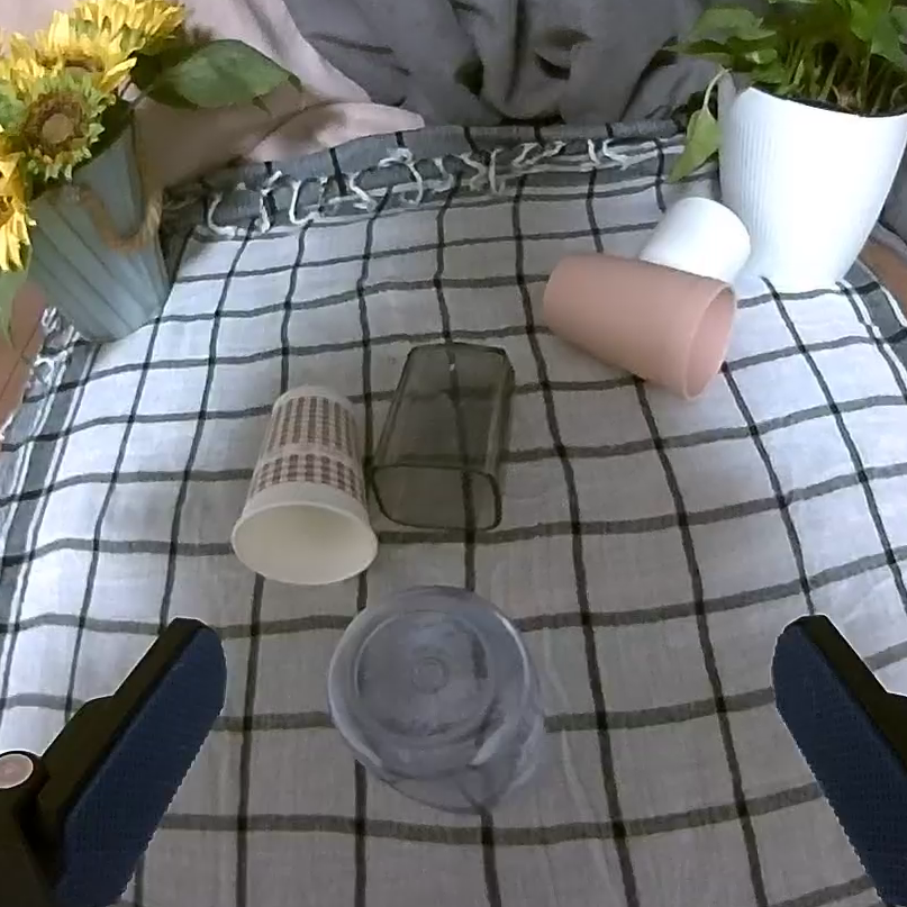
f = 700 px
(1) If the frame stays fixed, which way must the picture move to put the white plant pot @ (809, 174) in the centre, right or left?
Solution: Left
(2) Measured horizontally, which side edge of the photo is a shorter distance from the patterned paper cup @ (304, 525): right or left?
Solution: Left
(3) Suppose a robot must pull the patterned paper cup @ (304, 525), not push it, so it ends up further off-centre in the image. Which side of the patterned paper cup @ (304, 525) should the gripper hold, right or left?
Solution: Left
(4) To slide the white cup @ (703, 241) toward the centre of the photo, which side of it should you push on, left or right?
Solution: Right
